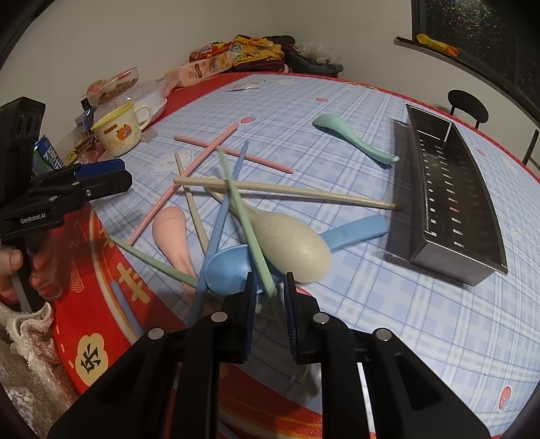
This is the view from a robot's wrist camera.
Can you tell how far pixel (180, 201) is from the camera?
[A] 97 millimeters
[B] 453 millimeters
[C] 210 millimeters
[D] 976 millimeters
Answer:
[C]
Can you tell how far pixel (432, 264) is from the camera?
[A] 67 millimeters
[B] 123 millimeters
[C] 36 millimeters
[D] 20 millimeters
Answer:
[B]
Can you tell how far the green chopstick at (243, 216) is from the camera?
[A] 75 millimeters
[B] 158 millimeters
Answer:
[B]
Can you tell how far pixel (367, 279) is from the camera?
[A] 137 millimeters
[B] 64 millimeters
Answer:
[A]
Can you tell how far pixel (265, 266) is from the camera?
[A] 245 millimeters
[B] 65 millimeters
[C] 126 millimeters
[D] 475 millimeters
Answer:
[C]
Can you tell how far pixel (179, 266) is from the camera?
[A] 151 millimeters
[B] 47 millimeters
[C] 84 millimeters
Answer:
[A]
